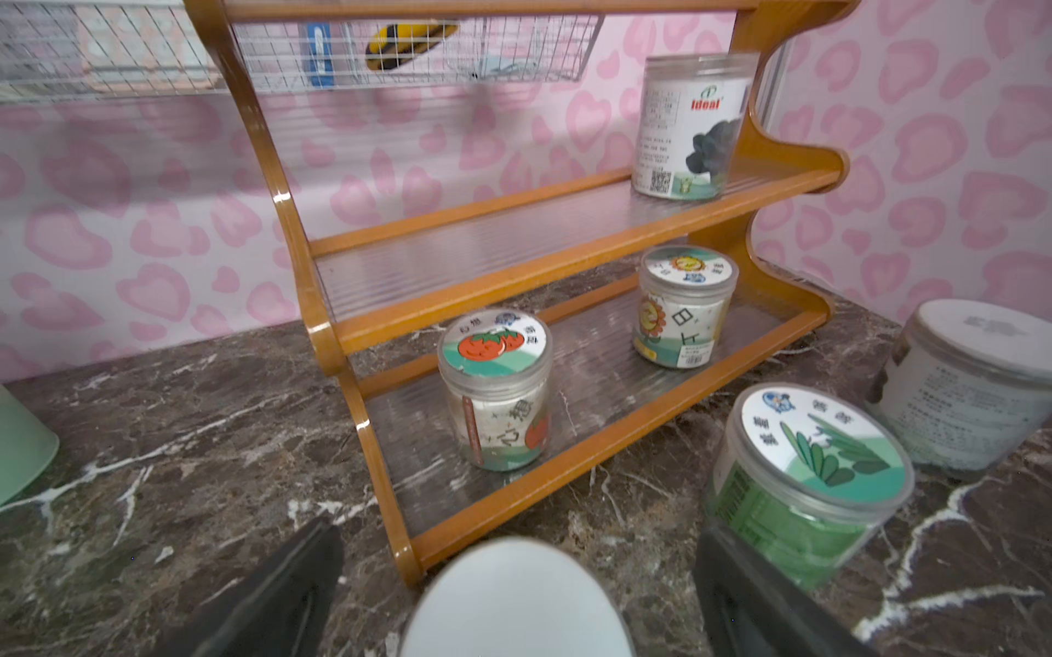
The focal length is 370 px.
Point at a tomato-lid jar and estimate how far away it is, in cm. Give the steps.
Position in the image: (495, 392)
Edges: (447, 388), (551, 391)
Apparent span = √((551 − 447)² + (391 − 388)²) = 104 px
True span ≈ 7.3 cm
Distance from the camera = focal length × true span / apparent span = 370 × 7.3 / 104 = 26.0 cm
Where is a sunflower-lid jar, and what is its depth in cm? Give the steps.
Position in the image: (682, 307)
Edges: (659, 365), (696, 246)
Apparent span = √((696 − 659)² + (365 − 246)²) = 125 px
True span ≈ 11.6 cm
Distance from the camera = focal length × true span / apparent span = 370 × 11.6 / 125 = 34.3 cm
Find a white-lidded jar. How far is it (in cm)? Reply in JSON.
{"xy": [515, 597], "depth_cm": 14.3}
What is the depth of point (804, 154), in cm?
37.7
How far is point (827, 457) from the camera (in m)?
0.198
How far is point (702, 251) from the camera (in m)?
0.363
